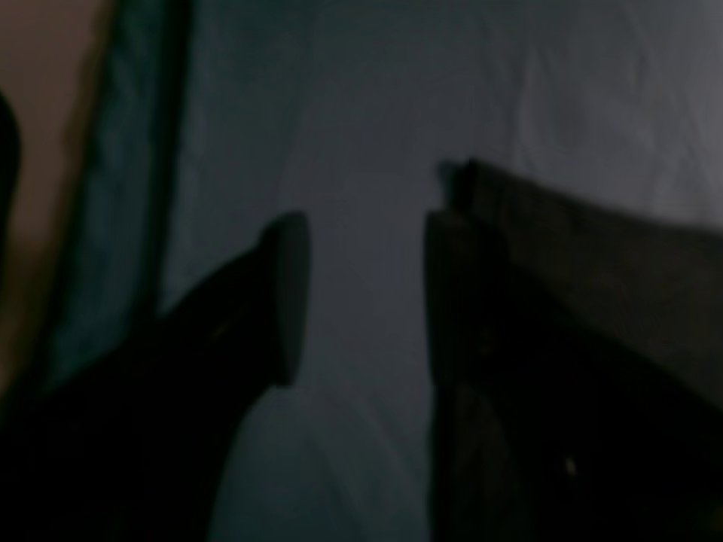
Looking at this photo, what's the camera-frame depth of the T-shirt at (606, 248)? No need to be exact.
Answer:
246 millimetres
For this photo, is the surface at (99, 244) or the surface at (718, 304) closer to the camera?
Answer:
The surface at (99, 244)
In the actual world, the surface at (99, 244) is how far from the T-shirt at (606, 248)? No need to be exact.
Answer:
260 millimetres
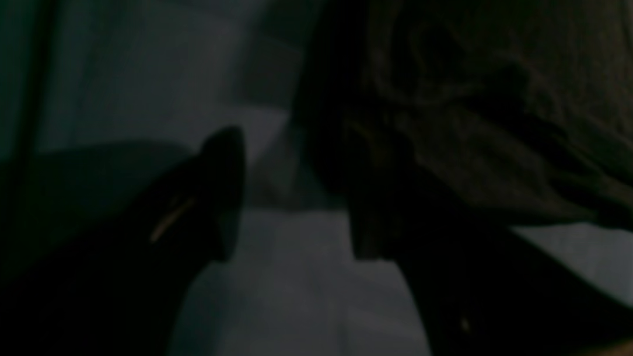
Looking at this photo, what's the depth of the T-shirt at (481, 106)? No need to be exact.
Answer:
189 millimetres
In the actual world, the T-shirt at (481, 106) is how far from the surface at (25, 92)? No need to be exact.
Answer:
210 millimetres
